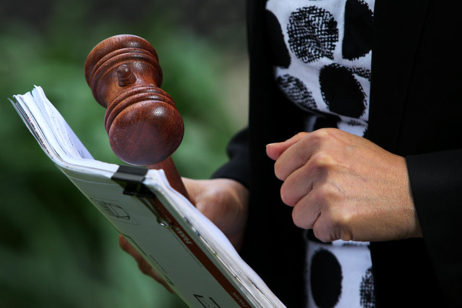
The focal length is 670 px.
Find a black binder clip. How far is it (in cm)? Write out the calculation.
Pixel: (137, 187)
Opposite edges: (120, 165), (169, 227)
Size in pixels = √((169 − 120)² + (227 − 165)²) = 79 px
Actual size ≈ 4.4 cm
Distance = focal length × actual size / size in pixels = 670 × 4.4 / 79 = 37.3 cm
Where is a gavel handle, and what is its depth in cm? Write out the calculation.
Pixel: (172, 175)
Opposite edges: (160, 161), (192, 202)
Size in pixels = √((192 − 160)² + (202 − 161)²) = 52 px
Actual size ≈ 3.8 cm
Distance = focal length × actual size / size in pixels = 670 × 3.8 / 52 = 49.0 cm
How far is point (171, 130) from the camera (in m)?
0.44
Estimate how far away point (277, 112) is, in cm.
61.3
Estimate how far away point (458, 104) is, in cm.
43.6
